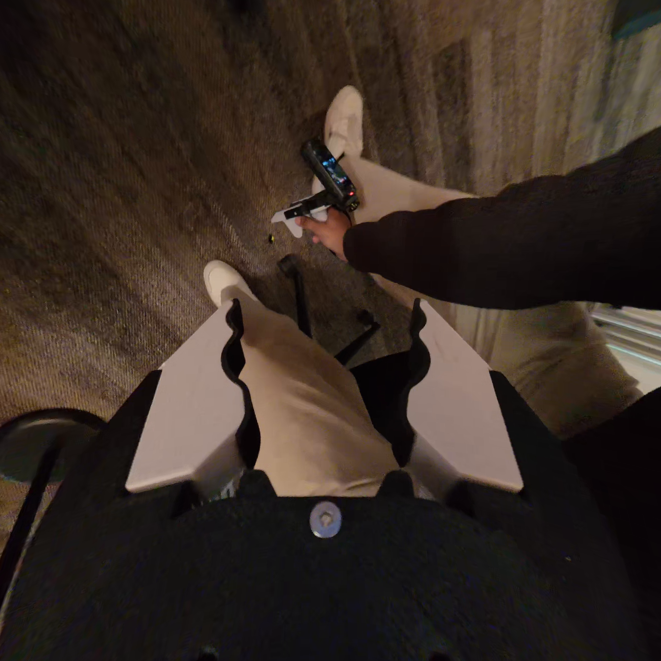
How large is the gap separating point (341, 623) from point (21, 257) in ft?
2.860

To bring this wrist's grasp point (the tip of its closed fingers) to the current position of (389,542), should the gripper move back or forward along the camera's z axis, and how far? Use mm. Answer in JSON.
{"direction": "back", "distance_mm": 105}

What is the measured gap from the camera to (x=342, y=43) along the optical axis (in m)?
0.695

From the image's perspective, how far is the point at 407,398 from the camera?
79 millimetres

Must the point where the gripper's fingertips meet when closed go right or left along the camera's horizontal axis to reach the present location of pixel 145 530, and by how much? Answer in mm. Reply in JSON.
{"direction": "left", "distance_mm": 35}

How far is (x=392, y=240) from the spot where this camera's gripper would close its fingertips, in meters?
0.245

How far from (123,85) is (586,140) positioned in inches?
71.56

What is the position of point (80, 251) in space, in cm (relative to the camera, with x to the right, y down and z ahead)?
(-56.4, -17.8, 62.4)

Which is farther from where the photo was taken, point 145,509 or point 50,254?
point 50,254

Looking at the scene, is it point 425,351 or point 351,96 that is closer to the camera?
point 425,351

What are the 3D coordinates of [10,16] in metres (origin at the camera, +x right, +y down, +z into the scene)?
(-0.530, -0.521, 0.459)

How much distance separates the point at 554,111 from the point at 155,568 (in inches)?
67.13

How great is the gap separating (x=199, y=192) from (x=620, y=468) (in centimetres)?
84.5

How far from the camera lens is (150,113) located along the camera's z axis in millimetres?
586

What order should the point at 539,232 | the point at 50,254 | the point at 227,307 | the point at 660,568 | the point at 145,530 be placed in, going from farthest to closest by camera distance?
the point at 50,254 > the point at 539,232 > the point at 660,568 > the point at 227,307 > the point at 145,530

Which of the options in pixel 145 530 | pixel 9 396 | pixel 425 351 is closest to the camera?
pixel 145 530

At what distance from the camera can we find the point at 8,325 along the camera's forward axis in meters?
0.618

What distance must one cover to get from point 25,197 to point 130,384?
0.486 meters

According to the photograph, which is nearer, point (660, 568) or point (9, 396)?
point (660, 568)

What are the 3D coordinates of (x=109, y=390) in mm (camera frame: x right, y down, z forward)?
(-618, 169, 775)

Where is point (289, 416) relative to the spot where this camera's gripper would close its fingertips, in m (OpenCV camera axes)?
(-0.043, 0.105, 0.140)

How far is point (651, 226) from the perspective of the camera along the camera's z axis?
19.1 cm

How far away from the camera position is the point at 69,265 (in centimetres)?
62.6

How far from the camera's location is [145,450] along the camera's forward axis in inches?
2.58

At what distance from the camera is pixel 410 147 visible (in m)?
0.897

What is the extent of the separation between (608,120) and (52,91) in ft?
6.795

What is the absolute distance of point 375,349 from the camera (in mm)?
1228
